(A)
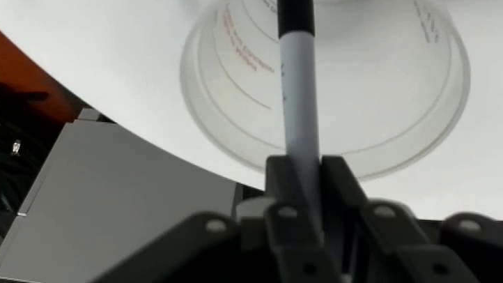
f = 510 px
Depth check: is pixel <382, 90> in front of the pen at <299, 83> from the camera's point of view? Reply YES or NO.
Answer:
NO
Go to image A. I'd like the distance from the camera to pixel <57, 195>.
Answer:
Its depth is about 46.0 inches.
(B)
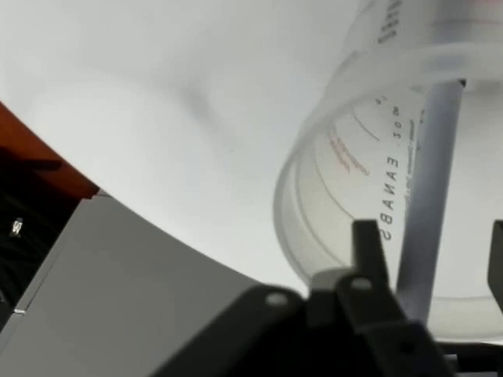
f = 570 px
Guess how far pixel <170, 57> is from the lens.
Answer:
It's about 10.2 inches away.
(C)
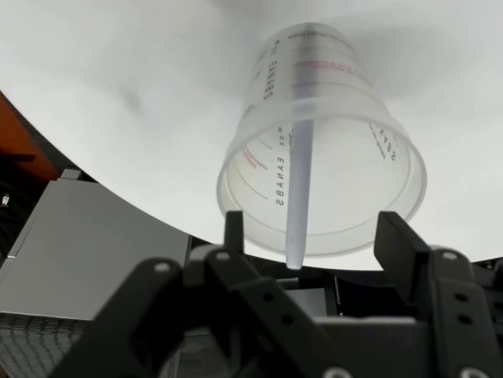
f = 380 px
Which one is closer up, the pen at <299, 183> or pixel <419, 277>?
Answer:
Pixel <419, 277> is the nearer one.
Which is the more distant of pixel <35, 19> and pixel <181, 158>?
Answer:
Pixel <181, 158>, it's more distant.
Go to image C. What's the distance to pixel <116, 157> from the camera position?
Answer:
Estimated at 12.5 inches.
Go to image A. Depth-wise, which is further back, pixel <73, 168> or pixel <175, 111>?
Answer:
The farther one is pixel <73, 168>.
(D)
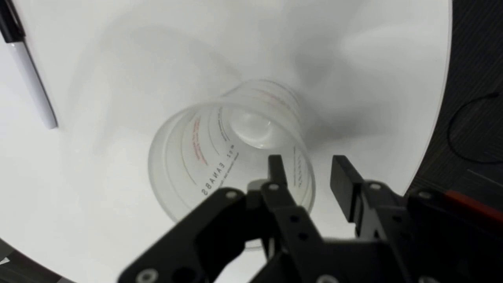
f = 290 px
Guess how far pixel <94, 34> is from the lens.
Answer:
The depth is 10.0 inches.
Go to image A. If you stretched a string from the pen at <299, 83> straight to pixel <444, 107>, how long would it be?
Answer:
It's about 2.0 inches.
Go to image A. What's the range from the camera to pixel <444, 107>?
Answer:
Estimated at 6.9 inches.
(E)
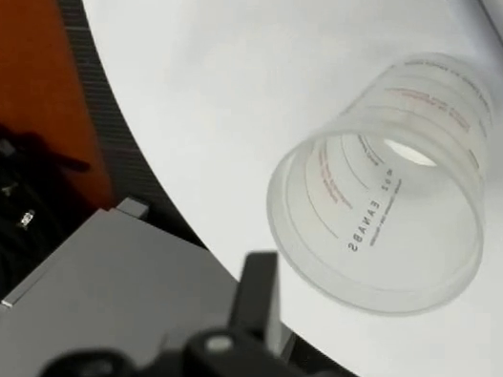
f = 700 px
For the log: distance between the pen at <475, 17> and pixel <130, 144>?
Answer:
roughly 47.5 inches
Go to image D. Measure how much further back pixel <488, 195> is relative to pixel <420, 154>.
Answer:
Roughly 30.6 inches.
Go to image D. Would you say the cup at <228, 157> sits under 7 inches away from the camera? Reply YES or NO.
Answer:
NO
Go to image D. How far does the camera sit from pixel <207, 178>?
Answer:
8.3 inches from the camera.
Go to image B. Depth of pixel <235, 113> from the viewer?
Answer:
Pixel <235, 113> sits about 10.7 inches away.
